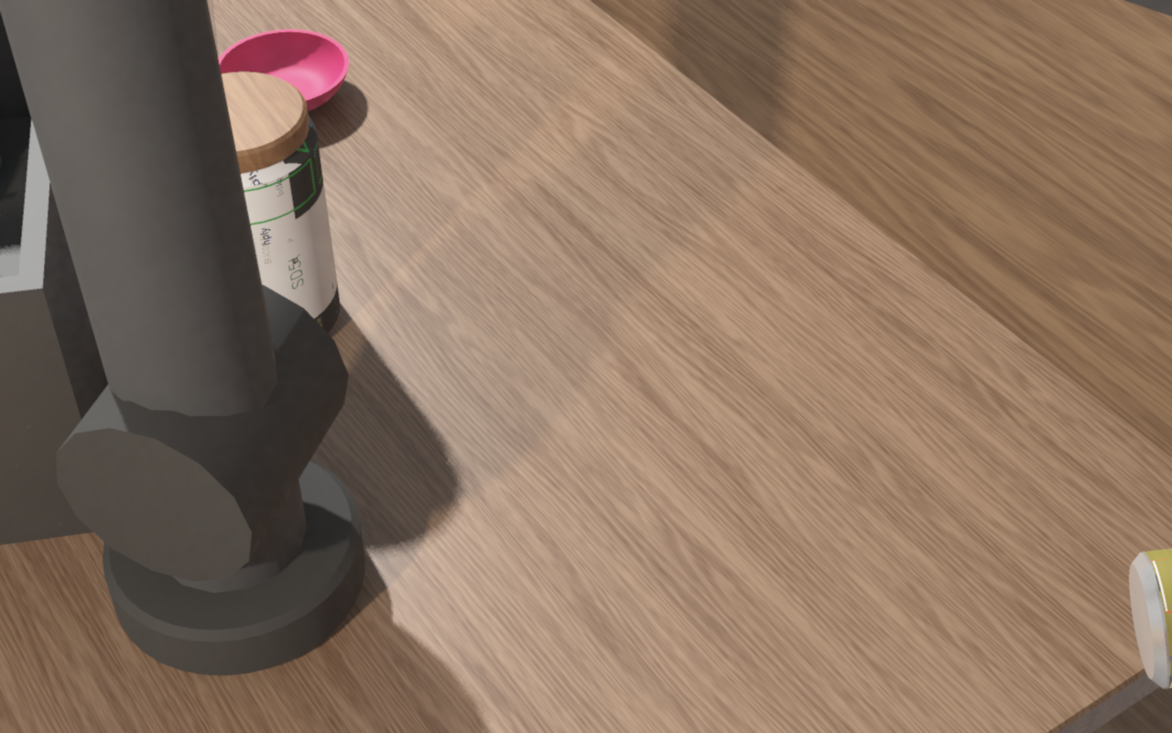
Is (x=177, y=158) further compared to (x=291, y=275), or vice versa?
(x=291, y=275)

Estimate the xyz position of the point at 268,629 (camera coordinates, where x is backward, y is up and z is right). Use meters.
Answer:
(-0.826, -0.126, -0.153)

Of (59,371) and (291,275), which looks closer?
(59,371)

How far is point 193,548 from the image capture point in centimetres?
78.8

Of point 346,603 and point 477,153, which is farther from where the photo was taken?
point 477,153

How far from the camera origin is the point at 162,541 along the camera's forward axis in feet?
2.60

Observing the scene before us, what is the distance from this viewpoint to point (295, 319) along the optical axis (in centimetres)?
80.9

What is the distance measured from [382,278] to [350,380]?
91 millimetres

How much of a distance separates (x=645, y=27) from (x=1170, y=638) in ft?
2.33

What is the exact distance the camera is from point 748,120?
1173 millimetres

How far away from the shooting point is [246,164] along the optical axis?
2.977 ft

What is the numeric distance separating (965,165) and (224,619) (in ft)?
1.61

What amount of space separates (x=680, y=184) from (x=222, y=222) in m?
0.48

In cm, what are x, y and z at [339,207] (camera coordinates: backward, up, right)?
(-111.2, 10.3, -16.0)

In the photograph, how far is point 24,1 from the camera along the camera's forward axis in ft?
2.02

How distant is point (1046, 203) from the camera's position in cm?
95.3

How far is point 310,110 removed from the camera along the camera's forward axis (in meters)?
1.19
